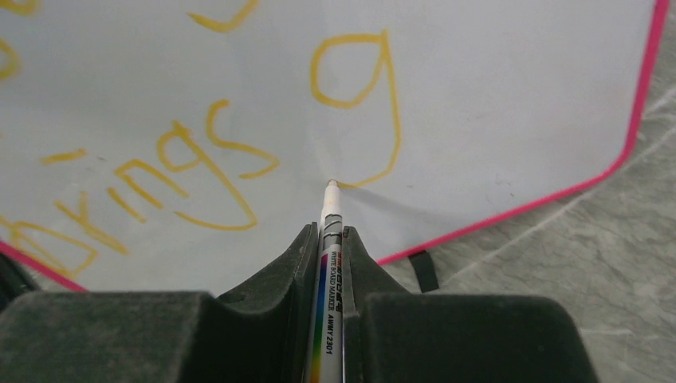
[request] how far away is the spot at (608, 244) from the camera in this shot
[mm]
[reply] About 233 millimeters.
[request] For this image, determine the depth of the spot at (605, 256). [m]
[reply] About 0.23 meters.
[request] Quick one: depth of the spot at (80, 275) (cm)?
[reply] About 21 centimeters.
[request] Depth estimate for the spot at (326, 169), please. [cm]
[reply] About 19 centimeters.
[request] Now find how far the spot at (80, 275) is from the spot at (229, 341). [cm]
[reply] About 22 centimeters.
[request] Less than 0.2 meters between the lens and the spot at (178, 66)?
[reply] Yep.
